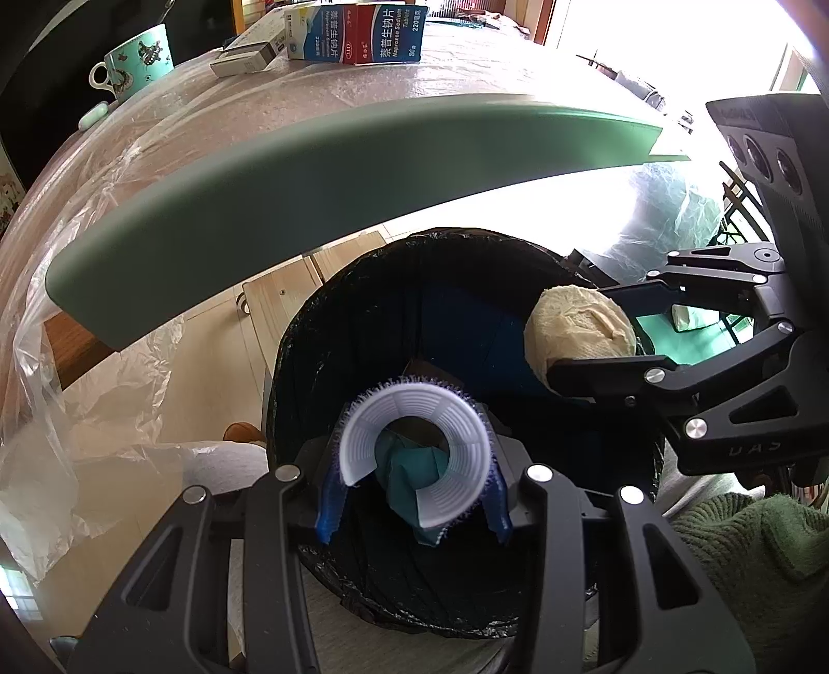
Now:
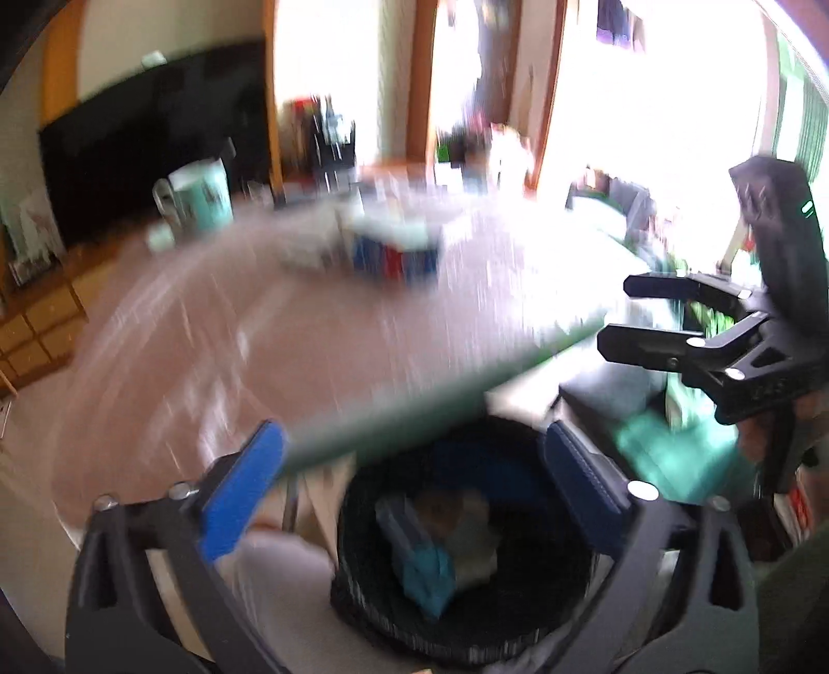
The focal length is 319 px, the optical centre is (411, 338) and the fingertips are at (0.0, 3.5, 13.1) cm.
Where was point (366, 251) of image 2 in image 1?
[321, 27]
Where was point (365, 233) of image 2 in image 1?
[319, 7]
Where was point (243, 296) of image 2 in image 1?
[158, 116]
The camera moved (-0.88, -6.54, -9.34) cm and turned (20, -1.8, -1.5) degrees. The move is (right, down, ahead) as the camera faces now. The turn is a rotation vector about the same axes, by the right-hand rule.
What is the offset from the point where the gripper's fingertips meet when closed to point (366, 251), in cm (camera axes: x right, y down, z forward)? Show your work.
Same point in image 1: (321, 27)
Lens distortion: too large to triangulate
Estimated depth: about 28.3 cm
Right of the camera: about -4.1 cm
Down from the camera: about -7.9 cm
From the fingertips = (right, down, depth) - fingertips = (-4.1, -7.9, 28.3) - (0.0, 3.5, 13.1) = (-4.1, -11.4, 15.2) cm
Between the fingers? no
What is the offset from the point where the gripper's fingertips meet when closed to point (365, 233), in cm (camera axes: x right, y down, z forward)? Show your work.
Same point in image 1: (319, 7)
Lens distortion: too large to triangulate
Estimated depth: about 27.4 cm
Right of the camera: about -4.2 cm
Down from the camera: about -9.4 cm
From the fingertips = (right, down, depth) - fingertips = (-4.2, -9.4, 27.4) - (0.0, 3.5, 13.1) = (-4.2, -12.9, 14.3) cm
Between the fingers? no
